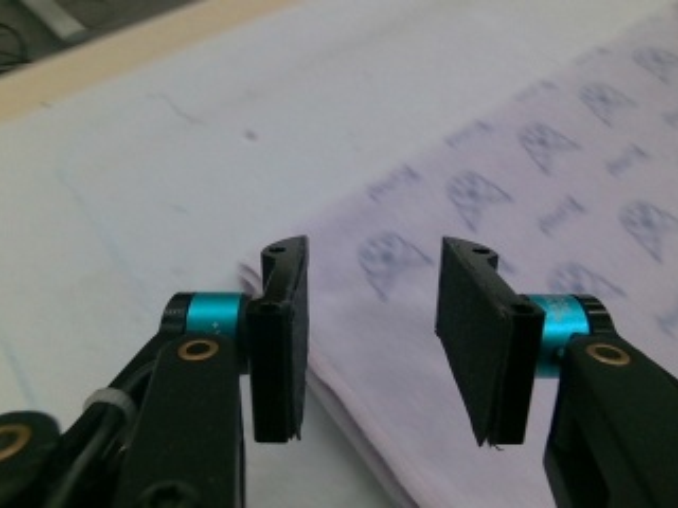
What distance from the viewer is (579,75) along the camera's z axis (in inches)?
11.09

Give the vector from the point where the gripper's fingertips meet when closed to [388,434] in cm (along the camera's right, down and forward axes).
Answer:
(1.1, 5.9, 5.4)

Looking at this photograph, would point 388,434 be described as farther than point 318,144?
No

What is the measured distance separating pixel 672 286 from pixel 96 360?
0.247 m

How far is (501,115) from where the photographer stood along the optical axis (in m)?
0.260

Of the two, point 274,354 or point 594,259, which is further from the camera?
point 594,259

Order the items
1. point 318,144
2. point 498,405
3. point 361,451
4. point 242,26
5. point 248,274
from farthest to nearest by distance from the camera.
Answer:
point 242,26 > point 318,144 > point 248,274 > point 361,451 > point 498,405

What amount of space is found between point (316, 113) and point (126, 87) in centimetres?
11.3

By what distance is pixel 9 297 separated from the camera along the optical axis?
0.192 m

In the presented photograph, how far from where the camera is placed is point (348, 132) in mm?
250

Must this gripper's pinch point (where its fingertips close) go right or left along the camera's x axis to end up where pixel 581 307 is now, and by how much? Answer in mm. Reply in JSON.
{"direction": "right", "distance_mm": 35}

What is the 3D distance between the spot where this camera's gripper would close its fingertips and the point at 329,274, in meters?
0.090

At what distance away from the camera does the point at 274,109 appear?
0.259m

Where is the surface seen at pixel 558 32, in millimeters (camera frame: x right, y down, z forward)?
(145, -147, 305)

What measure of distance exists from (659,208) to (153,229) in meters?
0.246

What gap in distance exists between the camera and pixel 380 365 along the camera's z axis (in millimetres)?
182

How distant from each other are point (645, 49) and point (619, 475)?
13.15 inches

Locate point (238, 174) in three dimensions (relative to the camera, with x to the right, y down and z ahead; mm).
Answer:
(-51, -40, 232)

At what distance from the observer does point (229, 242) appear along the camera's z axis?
210 mm

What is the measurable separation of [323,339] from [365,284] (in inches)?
1.23

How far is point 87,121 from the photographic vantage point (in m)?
0.249

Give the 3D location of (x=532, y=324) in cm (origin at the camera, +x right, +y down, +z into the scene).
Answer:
(3.1, 1.1, 7.4)

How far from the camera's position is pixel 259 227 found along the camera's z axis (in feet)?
0.706

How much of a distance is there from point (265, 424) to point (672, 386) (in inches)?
2.41

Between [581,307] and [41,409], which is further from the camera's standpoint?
[41,409]

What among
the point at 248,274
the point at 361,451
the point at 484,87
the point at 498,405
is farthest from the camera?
the point at 484,87

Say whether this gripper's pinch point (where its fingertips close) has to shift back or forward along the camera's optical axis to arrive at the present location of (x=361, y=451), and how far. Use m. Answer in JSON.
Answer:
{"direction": "forward", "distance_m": 0.051}
